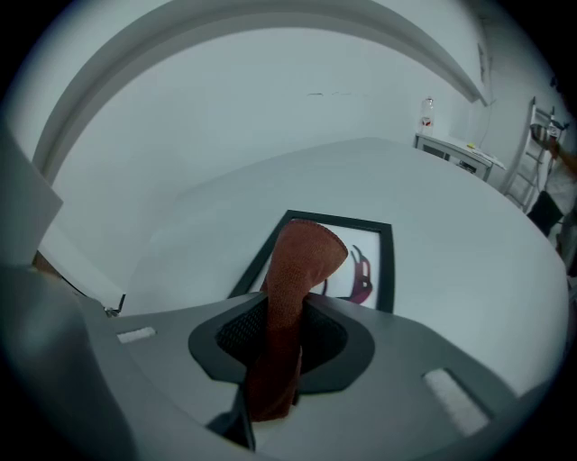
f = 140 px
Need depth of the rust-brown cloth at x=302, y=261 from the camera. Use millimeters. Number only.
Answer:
98
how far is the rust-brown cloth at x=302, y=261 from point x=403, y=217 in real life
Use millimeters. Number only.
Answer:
204
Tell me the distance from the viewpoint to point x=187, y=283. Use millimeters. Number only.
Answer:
170
